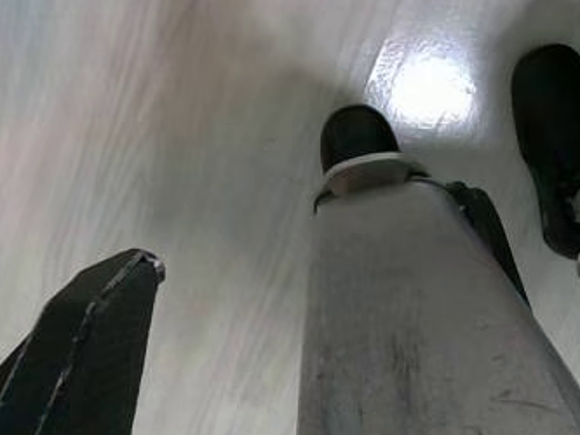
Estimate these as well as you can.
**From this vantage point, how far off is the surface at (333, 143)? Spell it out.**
fifty-seven centimetres

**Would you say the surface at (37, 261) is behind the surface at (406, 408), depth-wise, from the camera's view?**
yep

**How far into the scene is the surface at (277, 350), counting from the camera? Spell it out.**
sixty-six centimetres

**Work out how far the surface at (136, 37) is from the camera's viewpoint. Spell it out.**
sixty centimetres

